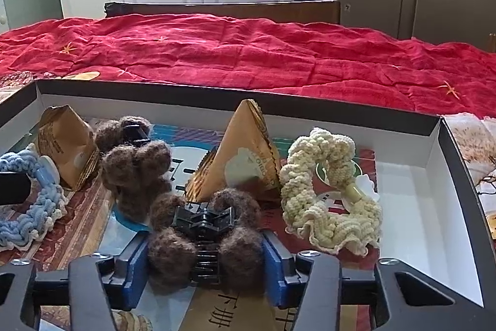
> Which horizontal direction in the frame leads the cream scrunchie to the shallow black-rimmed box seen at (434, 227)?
right
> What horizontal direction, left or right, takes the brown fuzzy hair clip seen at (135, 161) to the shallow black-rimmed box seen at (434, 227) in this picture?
right
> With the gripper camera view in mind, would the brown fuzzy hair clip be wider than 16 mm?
yes
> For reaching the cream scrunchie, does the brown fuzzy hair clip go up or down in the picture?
down
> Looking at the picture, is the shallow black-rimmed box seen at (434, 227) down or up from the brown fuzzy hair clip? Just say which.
down
